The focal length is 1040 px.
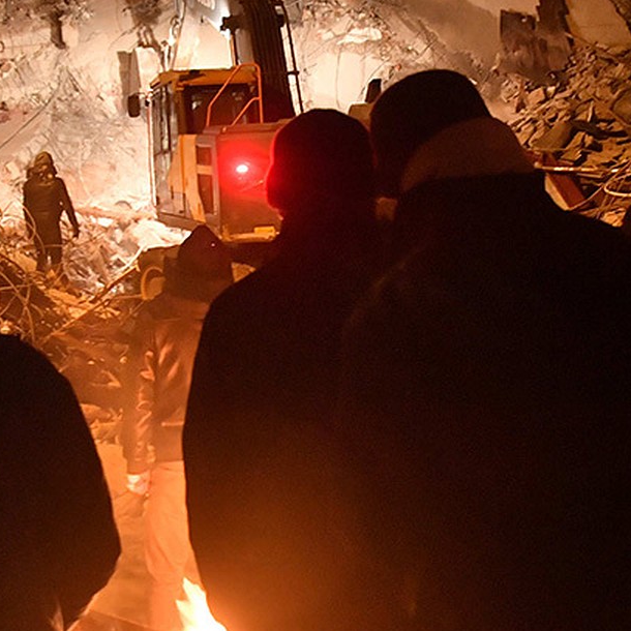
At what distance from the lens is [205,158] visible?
1368 centimetres

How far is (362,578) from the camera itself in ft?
6.76

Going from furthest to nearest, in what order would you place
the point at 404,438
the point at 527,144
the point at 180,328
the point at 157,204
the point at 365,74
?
1. the point at 365,74
2. the point at 157,204
3. the point at 527,144
4. the point at 180,328
5. the point at 404,438

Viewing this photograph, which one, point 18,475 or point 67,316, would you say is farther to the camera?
point 67,316

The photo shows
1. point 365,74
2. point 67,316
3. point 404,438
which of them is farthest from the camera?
point 365,74

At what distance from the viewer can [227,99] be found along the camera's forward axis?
15.0 m

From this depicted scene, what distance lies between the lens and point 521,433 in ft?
5.43

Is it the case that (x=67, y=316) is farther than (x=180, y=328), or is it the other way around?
(x=67, y=316)

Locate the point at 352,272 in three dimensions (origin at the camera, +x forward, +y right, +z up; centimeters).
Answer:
(239, 9, 10)

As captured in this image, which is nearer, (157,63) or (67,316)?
(67,316)

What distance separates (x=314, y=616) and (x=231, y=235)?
36.4ft

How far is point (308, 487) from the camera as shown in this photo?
2.34m

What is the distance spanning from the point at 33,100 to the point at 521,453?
23264 mm

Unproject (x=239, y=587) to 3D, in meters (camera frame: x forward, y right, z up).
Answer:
(2.40, -0.17, -0.63)

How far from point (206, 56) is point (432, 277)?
20.3 m

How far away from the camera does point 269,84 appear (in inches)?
600

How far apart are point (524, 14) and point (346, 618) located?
1775 cm

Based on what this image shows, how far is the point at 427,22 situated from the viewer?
19.7 metres

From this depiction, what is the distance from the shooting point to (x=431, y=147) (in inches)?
75.9

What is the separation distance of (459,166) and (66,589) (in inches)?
44.0

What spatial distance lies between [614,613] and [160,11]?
21.9 m

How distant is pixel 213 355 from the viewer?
2.38 m

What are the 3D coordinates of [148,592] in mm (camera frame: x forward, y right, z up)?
(5489, -870, -1449)
